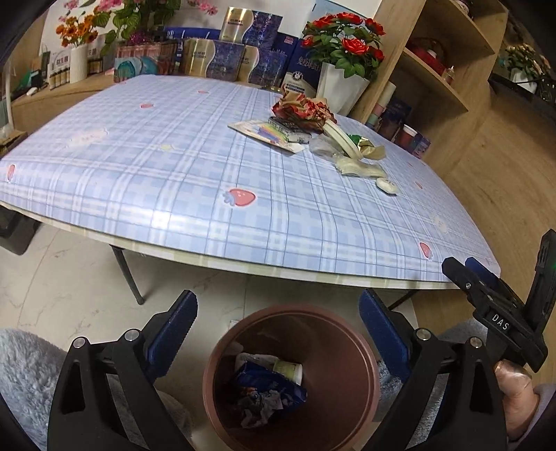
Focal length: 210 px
How far is the point at (x=102, y=296) from me, looking through this camera?
The point at (x=102, y=296) sits about 46.1 cm away.
delta depth the point at (x=371, y=101) vs the brown trash bin at pixel (x=342, y=368)?
It's 25.1 cm deeper.
how far is the brown trash bin at pixel (x=342, y=368) from the point at (x=371, y=101) in real life
It's about 75.5 cm.
How far is the point at (x=272, y=126) located from the point at (x=344, y=272)?
Around 24.6 cm, point to point.
distance camera the point at (x=272, y=126)
Roughly 31.1 cm.
Please give distance of the point at (x=292, y=368) from the point at (x=102, y=296).
The distance is about 56.9 cm.
